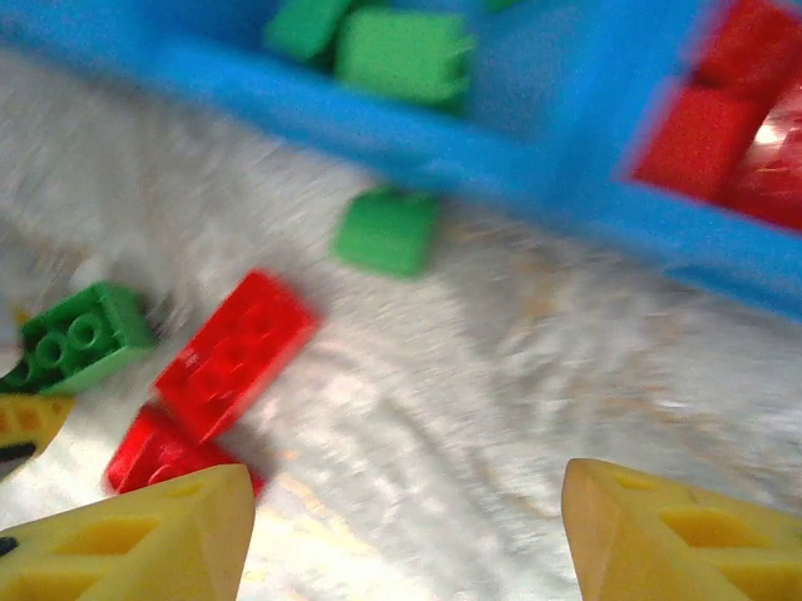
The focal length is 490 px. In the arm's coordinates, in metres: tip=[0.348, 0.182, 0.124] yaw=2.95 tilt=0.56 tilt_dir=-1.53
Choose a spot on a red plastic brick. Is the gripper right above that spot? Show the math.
Red plastic brick: at (260, 328)
Where the gripper would land: (444, 414)
Gap right in the image ≈ -0.069 m
Gap up in the image ≈ 0.036 m
Image right, in the arm's axes = (cos(yaw), sin(yaw)) = (cos(2.95), sin(2.95)) = (-0.982, 0.190)
Image up, in the arm's axes = (-sin(yaw), cos(yaw)) = (-0.190, -0.982)
Move = gap right * image right + gap up * image up = -0.069 * (-0.982, 0.190) + 0.036 * (-0.190, -0.982) = (0.061, -0.048) m
New position = tip + move = (0.348, 0.182) + (0.061, -0.048) = (0.409, 0.134) m
Distance to move = sqrt(0.061^2 + (-0.048)^2) = 0.078 m
Lined up (within 0.02 m)? 0.078 >= 0.02, so no
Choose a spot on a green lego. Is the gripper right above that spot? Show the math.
Green lego: at (385, 237)
Where the gripper would land: (444, 414)
Gap right in the image ≈ -0.018 m
Gap up in the image ≈ 0.067 m
Image right, in the arm's axes = (cos(yaw), sin(yaw)) = (cos(2.95), sin(2.95)) = (-0.982, 0.190)
Image up, in the arm's axes = (-sin(yaw), cos(yaw)) = (-0.190, -0.982)
Move = gap right * image right + gap up * image up = -0.018 * (-0.982, 0.190) + 0.067 * (-0.190, -0.982) = (0.005, -0.069) m
New position = tip + move = (0.348, 0.182) + (0.005, -0.069) = (0.353, 0.113) m
Distance to move = sqrt(0.005^2 + (-0.069)^2) = 0.069 m
Lined up (within 0.02 m)? 0.069 >= 0.02, so no
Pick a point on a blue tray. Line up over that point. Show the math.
Blue tray: at (560, 134)
Where the gripper would land: (444, 414)
Gap right in the image ≈ 0.037 m
Gap up in the image ≈ 0.082 m
Image right, in the arm's axes = (cos(yaw), sin(yaw)) = (cos(2.95), sin(2.95)) = (-0.982, 0.190)
Image up, in the arm's axes = (-sin(yaw), cos(yaw)) = (-0.190, -0.982)
Move = gap right * image right + gap up * image up = 0.037 * (-0.982, 0.190) + 0.082 * (-0.190, -0.982) = (-0.052, -0.073) m
New position = tip + move = (0.348, 0.182) + (-0.052, -0.073) = (0.296, 0.109) m
Distance to move = sqrt((-0.052)^2 + (-0.073)^2) = 0.090 m
Lined up before the move (within 0.02 m)? 0.090 >= 0.02, so no
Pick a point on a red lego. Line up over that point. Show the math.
Red lego: at (706, 134)
Where the gripper would land: (444, 414)
Gap right in the image ≈ 0.090 m
Gap up in the image ≈ 0.094 m
Image right, in the arm's axes = (cos(yaw), sin(yaw)) = (cos(2.95), sin(2.95)) = (-0.982, 0.190)
Image up, in the arm's axes = (-sin(yaw), cos(yaw)) = (-0.190, -0.982)
Move = gap right * image right + gap up * image up = 0.090 * (-0.982, 0.190) + 0.094 * (-0.190, -0.982) = (-0.106, -0.075) m
New position = tip + move = (0.348, 0.182) + (-0.106, -0.075) = (0.242, 0.107) m
Distance to move = sqrt((-0.106)^2 + (-0.075)^2) = 0.130 m
Lined up before the move (within 0.02 m)? 0.130 >= 0.02, so no
